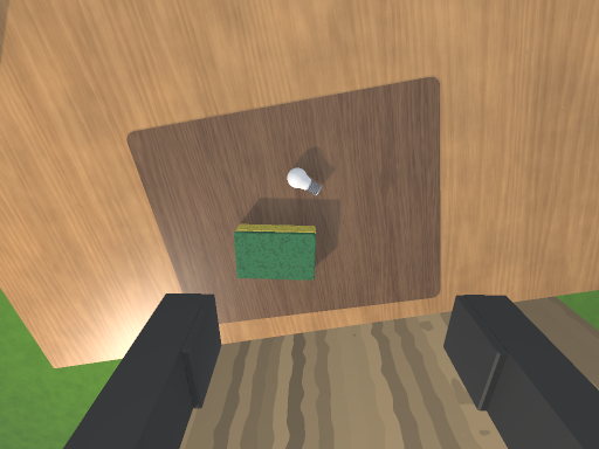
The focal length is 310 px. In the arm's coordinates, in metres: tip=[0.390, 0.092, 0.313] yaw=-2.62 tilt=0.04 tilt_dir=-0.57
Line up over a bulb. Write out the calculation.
Bulb: at (302, 181)
Where the gripper would land: (315, 161)
Gap right in the picture: about -0.015 m
Gap up in the picture: about -0.018 m
Picture right, in the arm's axes = (cos(yaw), sin(yaw)) = (cos(-2.62), sin(-2.62)) = (-0.867, -0.498)
Picture up, in the arm's axes = (-sin(yaw), cos(yaw)) = (0.498, -0.867)
Move = gap right * picture right + gap up * picture up = -0.015 * (-0.867, -0.498) + (-0.018) * (0.498, -0.867) = (0.004, 0.023) m
Goal = tip + move = (0.390, 0.092) + (0.004, 0.023) = (0.394, 0.115) m
Length of the move = sqrt(0.004^2 + 0.023^2) = 0.023 m
Lined up before the move (within 0.02 m)? 0.023 >= 0.02, so no
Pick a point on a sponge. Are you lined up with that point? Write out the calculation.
Sponge: at (275, 251)
Where the gripper would land: (315, 161)
Gap right in the picture: about -0.047 m
Gap up in the picture: about -0.102 m
Picture right, in the arm's axes = (cos(yaw), sin(yaw)) = (cos(-2.62), sin(-2.62)) = (-0.867, -0.498)
Picture up, in the arm's axes = (-sin(yaw), cos(yaw)) = (0.498, -0.867)
Move = gap right * picture right + gap up * picture up = -0.047 * (-0.867, -0.498) + (-0.102) * (0.498, -0.867) = (-0.010, 0.112) m
Goal = tip + move = (0.390, 0.092) + (-0.010, 0.112) = (0.380, 0.204) m
Length of the move = sqrt((-0.010)^2 + 0.112^2) = 0.112 m
Lined up (within 0.02 m)? 0.112 >= 0.02, so no
